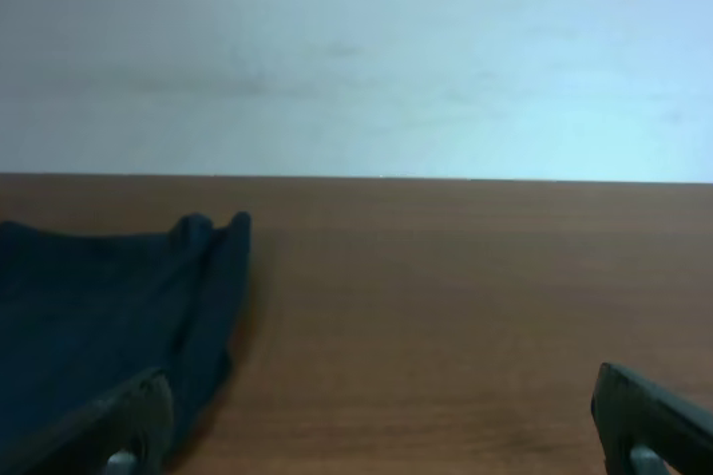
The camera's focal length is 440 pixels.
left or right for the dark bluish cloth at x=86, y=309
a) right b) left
b
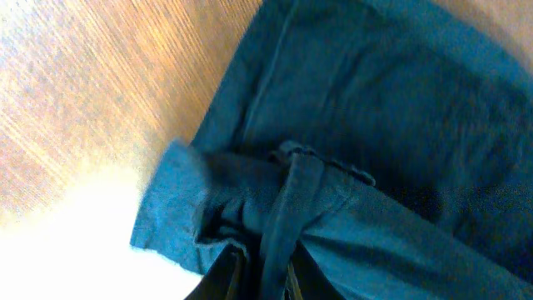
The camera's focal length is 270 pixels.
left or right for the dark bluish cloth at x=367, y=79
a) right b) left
a
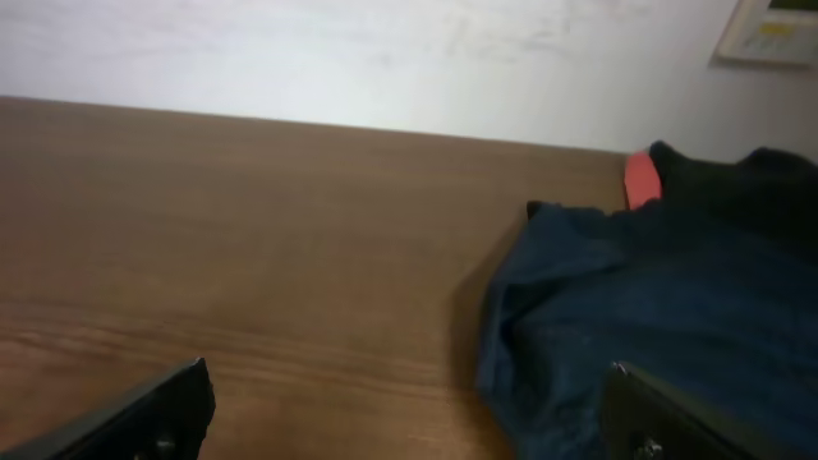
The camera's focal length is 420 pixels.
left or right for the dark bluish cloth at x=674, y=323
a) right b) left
a
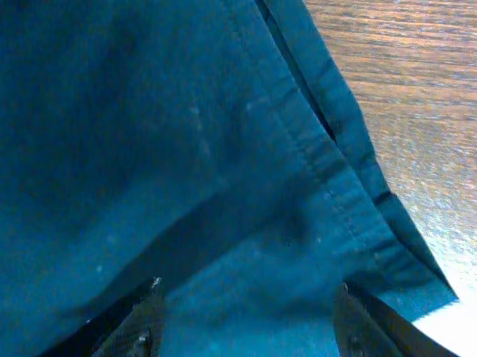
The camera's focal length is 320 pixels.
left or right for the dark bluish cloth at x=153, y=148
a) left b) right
a
